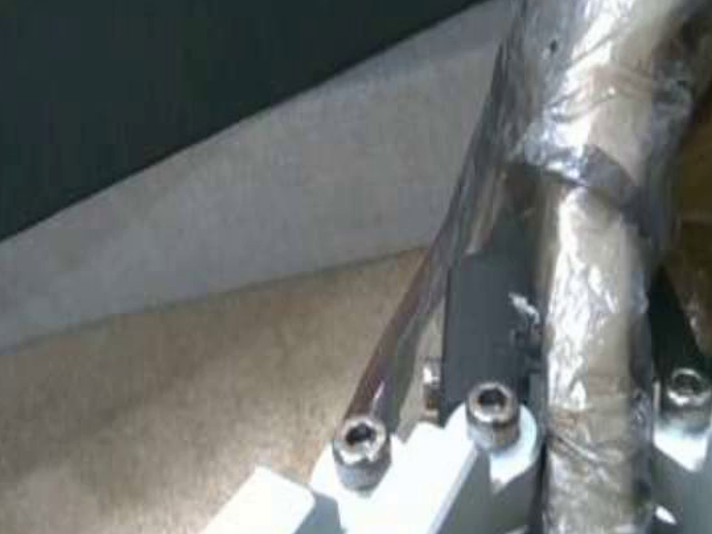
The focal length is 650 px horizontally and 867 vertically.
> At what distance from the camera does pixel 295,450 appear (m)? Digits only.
0.514
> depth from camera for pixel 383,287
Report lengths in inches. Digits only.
22.3
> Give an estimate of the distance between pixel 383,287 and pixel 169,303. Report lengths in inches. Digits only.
7.9
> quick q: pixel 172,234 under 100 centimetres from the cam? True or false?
True.
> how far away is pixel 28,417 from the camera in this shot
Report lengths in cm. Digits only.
60.7
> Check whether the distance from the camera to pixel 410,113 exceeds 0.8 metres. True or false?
False.
